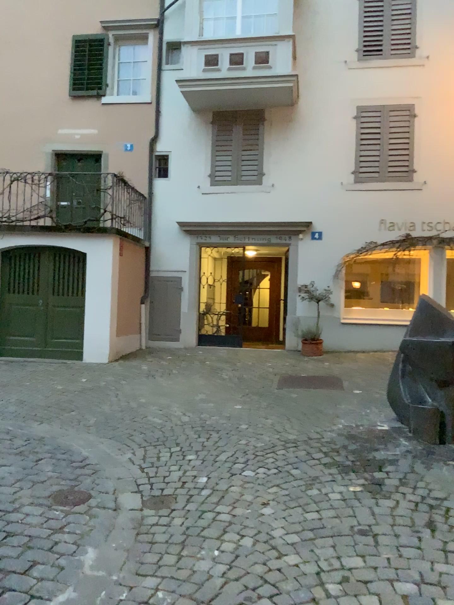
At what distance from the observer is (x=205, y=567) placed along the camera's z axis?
2.45 metres

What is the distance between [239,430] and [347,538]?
209 centimetres

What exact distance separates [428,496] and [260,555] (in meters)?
1.22

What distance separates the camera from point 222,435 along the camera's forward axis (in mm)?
4547

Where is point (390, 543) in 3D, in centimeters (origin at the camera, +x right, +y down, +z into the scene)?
(84, 127, 257)

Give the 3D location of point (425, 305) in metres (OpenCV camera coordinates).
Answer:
(1.86, 0.08, 4.68)

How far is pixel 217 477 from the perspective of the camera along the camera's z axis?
141 inches

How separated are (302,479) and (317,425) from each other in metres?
1.23

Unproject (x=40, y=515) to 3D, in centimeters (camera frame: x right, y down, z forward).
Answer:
(-110, 129, 296)

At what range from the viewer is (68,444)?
432cm

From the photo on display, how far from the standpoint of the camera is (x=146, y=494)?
11.0ft

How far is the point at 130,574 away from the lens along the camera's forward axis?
94.8 inches

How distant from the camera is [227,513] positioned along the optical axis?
3016 mm

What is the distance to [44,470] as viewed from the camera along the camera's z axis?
12.2 feet

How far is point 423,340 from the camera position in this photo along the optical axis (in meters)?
4.16
